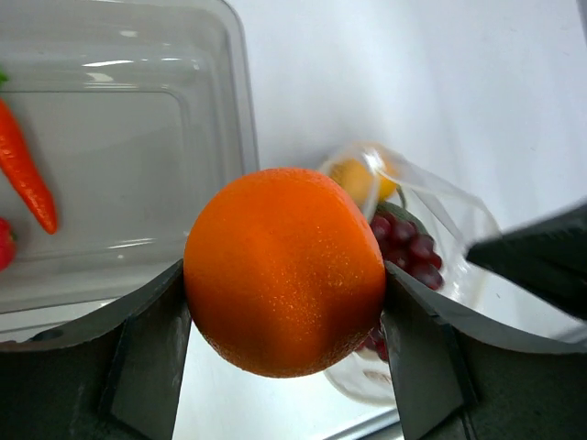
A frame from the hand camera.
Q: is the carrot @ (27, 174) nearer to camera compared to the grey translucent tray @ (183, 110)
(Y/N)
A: Y
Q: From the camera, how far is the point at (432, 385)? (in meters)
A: Approx. 0.09m
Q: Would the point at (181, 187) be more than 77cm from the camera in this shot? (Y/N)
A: N
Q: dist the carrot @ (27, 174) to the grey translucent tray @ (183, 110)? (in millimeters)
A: Approx. 177mm
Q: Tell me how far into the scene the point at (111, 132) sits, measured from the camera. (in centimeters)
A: Approx. 41cm
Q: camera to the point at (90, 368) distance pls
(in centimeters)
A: Approx. 7cm
